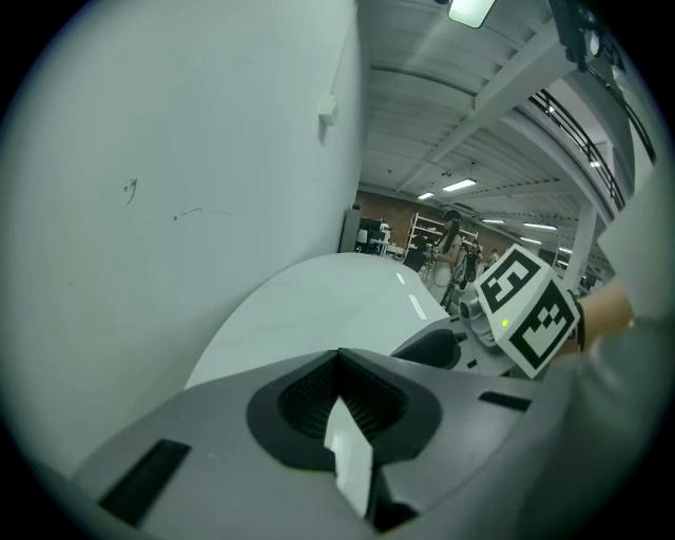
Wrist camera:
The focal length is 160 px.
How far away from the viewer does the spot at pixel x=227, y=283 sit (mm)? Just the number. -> 265
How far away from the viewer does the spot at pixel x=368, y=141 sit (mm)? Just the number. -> 2607
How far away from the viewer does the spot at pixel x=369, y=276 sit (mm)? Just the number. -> 599
